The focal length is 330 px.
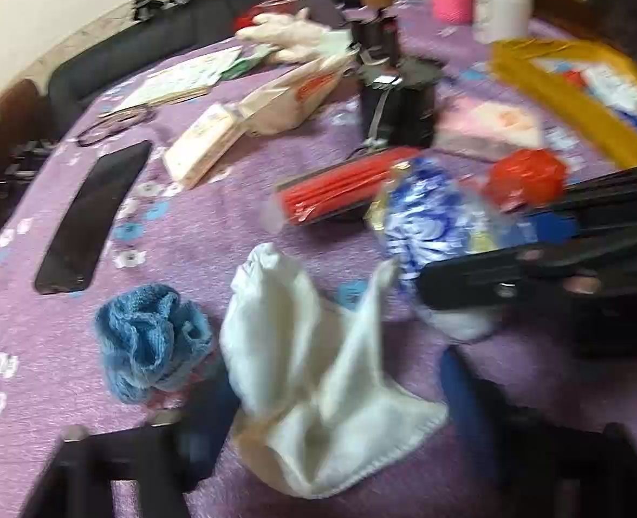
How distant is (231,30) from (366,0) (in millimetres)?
1175

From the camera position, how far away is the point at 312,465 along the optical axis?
4.05 inches

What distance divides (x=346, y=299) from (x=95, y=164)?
30.9 cm

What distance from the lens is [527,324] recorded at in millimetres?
130

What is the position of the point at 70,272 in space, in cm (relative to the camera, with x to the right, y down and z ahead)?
(-18.6, 0.9, 19.8)

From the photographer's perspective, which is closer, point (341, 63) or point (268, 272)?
point (268, 272)

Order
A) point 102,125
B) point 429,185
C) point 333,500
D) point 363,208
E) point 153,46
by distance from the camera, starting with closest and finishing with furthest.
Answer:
1. point 333,500
2. point 429,185
3. point 363,208
4. point 102,125
5. point 153,46

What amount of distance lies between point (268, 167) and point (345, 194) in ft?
0.317

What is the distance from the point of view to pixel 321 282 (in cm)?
16.6

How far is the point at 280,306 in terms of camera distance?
0.118 metres

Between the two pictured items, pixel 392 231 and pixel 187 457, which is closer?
pixel 187 457

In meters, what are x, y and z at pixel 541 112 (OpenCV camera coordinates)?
(0.207, -0.139, 0.239)

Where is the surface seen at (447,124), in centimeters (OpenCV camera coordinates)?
(8.7, -9.2, 20.3)

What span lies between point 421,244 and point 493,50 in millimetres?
306

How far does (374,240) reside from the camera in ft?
0.581

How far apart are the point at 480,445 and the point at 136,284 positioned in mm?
197

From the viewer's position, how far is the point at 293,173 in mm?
228

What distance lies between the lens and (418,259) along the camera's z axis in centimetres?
12.8

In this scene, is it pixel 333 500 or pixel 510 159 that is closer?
pixel 333 500

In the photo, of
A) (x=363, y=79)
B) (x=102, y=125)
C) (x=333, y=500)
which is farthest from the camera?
(x=102, y=125)

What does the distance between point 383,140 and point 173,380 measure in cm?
18.8

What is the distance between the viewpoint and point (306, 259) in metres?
0.176

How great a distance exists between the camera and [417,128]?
212 millimetres
